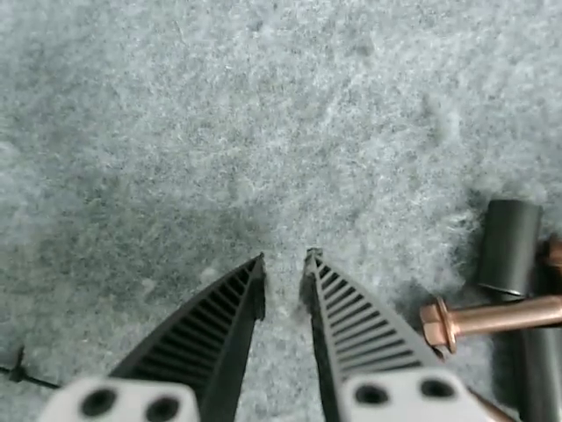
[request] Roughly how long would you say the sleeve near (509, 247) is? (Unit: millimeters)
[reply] Approx. 33 mm
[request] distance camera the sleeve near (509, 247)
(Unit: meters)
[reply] Approx. 0.138 m
